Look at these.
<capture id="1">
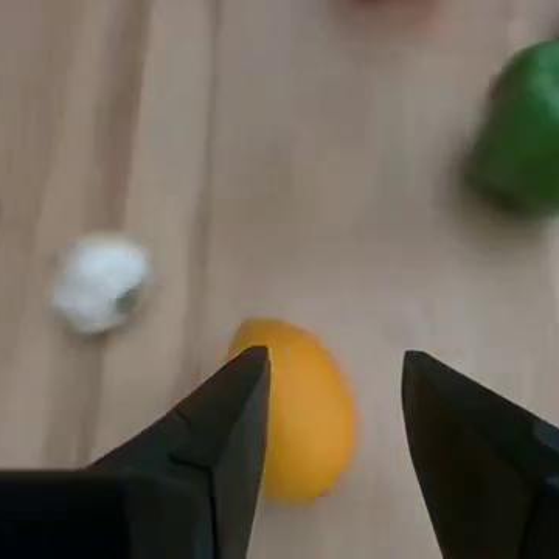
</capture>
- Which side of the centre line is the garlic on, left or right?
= left
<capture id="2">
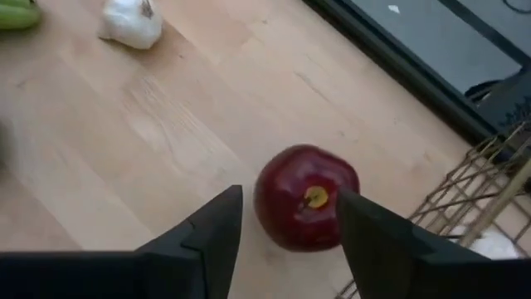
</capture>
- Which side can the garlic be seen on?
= left
